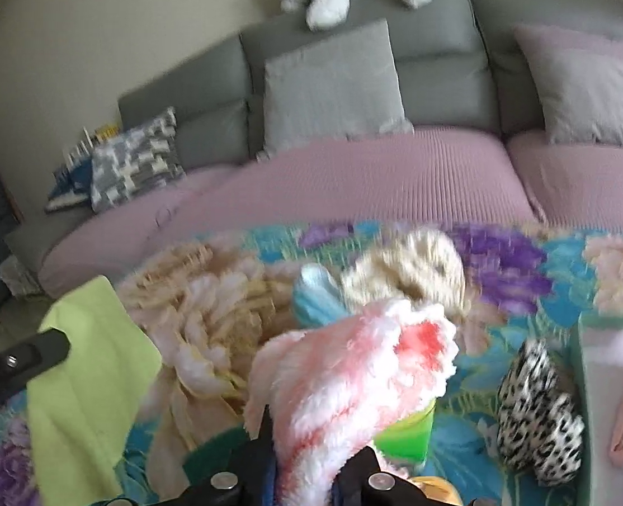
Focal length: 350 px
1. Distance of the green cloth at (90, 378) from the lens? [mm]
147
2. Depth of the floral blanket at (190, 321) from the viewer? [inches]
13.4
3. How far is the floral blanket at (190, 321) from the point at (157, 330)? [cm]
4.1
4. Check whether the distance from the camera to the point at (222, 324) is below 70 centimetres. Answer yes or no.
Yes
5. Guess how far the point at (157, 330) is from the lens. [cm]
34.0
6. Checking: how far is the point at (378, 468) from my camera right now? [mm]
77
